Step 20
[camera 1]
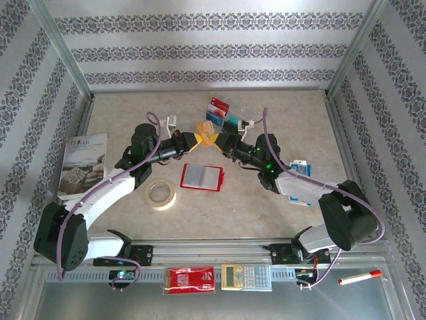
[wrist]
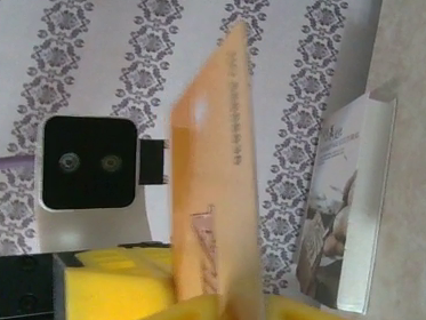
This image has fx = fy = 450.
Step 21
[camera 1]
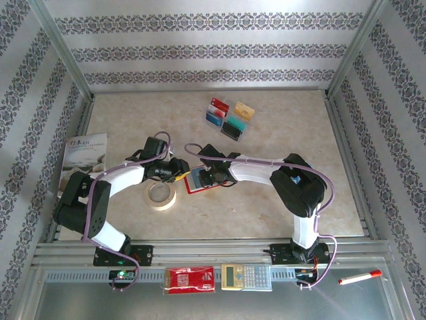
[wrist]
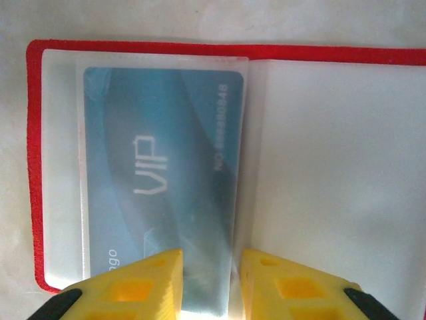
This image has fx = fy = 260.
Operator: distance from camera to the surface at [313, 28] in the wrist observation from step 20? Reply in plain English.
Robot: The surface at [313, 28] in the wrist observation from step 20 sits about 74 centimetres away.
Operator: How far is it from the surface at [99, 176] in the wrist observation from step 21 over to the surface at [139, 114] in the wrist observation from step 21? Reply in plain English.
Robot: Roughly 3 centimetres in a straight line.
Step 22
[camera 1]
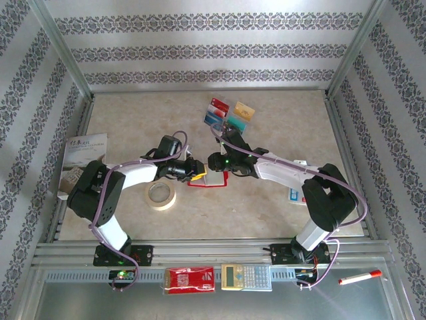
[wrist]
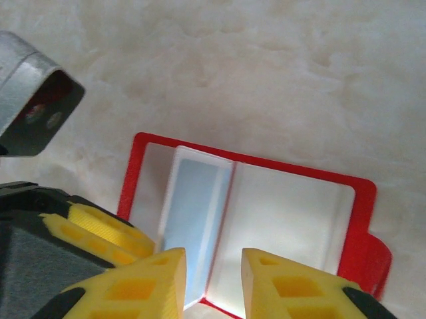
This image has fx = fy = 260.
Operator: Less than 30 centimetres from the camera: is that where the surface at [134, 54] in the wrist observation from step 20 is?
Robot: No
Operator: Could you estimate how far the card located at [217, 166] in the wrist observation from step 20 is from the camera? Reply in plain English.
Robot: That's 10 centimetres.
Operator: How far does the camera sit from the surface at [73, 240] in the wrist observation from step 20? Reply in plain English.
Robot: It's about 20 centimetres away.
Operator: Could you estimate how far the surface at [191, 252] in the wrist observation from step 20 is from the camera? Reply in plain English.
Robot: Its depth is about 11 centimetres.
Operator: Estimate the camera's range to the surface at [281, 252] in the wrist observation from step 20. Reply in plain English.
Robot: About 73 centimetres from the camera.
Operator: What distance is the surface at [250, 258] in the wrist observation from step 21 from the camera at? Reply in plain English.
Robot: It's 8 centimetres away.
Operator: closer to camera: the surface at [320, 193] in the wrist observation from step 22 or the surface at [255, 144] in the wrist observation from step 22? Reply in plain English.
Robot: The closer one is the surface at [320, 193] in the wrist observation from step 22.
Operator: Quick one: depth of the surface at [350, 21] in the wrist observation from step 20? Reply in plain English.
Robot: Approximately 74 centimetres.
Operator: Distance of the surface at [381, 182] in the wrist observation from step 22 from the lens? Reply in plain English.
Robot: That's 14 centimetres.
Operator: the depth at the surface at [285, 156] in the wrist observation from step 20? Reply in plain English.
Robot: Looks like 73 centimetres.
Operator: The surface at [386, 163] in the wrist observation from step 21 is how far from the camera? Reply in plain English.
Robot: Looks like 8 centimetres.
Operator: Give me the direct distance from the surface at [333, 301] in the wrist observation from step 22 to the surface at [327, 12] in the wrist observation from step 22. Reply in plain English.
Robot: 17 centimetres
